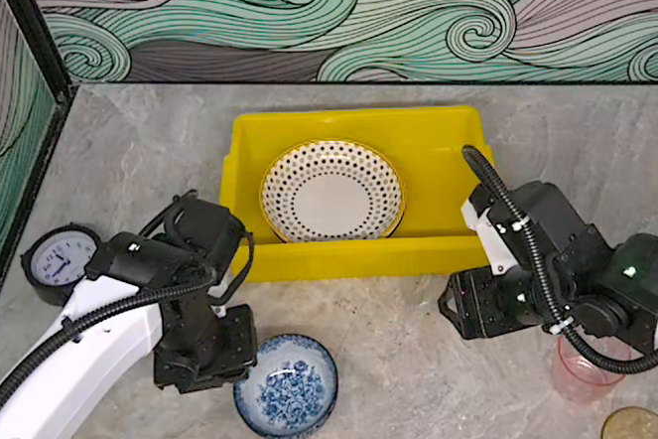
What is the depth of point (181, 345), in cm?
65.3
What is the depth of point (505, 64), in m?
1.25
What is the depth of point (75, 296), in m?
0.54
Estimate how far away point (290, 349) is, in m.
0.84
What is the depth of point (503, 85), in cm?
124.2
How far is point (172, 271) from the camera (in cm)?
56.3
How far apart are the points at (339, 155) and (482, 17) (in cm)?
33.6
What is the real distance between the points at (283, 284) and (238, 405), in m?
0.21
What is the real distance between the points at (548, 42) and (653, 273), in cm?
73.0
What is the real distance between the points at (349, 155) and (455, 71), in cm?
27.6
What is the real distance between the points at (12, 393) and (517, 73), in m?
0.98
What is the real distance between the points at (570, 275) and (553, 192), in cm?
6.9
